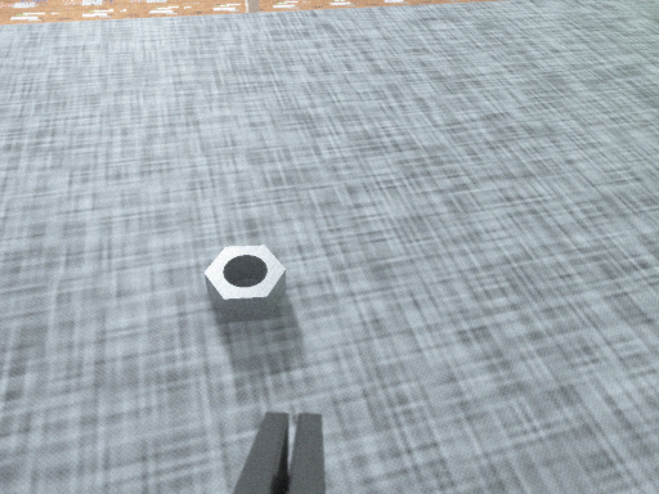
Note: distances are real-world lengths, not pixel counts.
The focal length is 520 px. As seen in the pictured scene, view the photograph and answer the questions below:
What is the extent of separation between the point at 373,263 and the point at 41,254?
0.661 ft

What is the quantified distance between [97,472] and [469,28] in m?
0.569

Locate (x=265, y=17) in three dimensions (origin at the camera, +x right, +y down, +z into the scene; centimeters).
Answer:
(-7.1, -25.8, 58.1)

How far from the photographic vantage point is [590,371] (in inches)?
10.90

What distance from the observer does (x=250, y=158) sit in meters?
0.393

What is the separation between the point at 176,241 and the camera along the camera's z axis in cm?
32.7

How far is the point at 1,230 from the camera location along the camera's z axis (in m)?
0.324

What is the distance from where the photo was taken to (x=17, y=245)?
316 millimetres

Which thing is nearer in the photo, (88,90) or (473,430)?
(473,430)

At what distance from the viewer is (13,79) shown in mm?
454

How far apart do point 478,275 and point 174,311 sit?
18.2 centimetres

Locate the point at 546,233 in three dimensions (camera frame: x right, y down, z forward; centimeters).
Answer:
(14.8, -0.9, 35.3)

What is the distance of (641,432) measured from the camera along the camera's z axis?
25.4 centimetres

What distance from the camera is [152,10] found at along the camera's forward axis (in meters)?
2.361

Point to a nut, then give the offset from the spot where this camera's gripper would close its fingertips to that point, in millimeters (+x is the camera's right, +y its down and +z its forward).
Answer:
(240,269), offset (-43, -38, 173)

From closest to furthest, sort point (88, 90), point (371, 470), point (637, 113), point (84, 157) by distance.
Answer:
point (371, 470) → point (84, 157) → point (88, 90) → point (637, 113)

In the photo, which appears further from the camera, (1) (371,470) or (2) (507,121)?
(2) (507,121)

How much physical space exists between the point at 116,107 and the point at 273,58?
16.2cm
